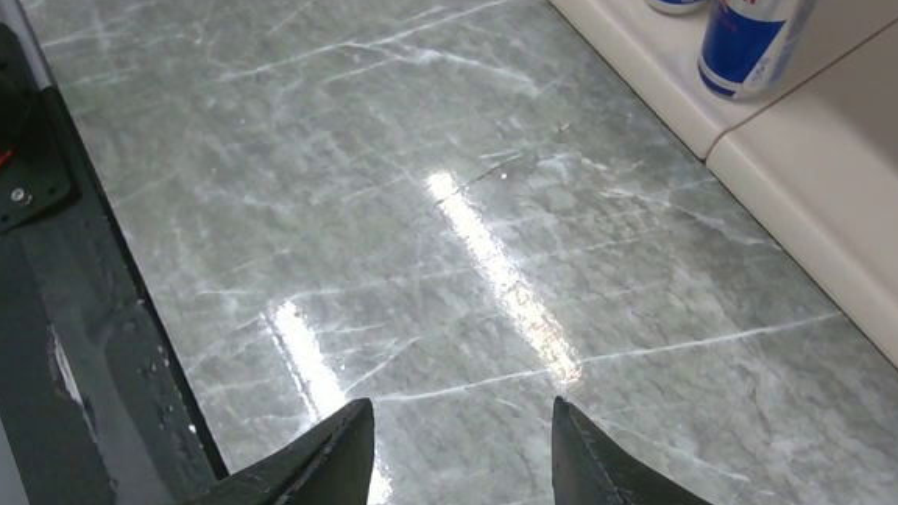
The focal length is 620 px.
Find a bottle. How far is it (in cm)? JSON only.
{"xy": [761, 8], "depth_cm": 32.0}
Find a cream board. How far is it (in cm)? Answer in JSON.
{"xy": [650, 47], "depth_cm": 40.6}
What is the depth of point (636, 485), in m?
0.091
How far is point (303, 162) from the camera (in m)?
0.446
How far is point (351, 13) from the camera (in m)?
0.481
